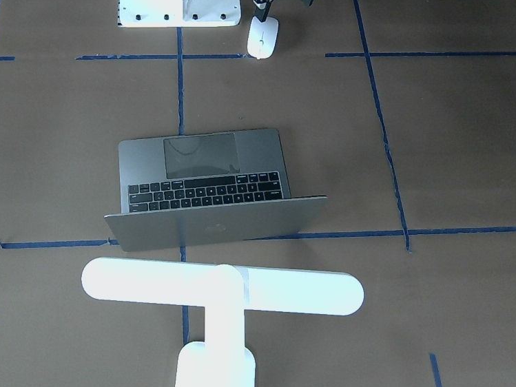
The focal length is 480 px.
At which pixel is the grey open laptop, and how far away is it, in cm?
(158, 200), 85.2 cm
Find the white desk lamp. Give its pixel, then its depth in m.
(214, 383), 0.423 m
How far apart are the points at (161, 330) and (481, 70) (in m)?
0.849
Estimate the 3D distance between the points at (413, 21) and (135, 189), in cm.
72.7
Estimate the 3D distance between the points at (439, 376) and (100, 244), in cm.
59.7
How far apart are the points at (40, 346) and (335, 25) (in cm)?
87.3
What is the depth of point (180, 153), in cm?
89.4
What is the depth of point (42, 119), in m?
0.923
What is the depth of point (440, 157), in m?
0.925
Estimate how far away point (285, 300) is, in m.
0.462
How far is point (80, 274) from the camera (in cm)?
46.3
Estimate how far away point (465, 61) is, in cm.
102.2
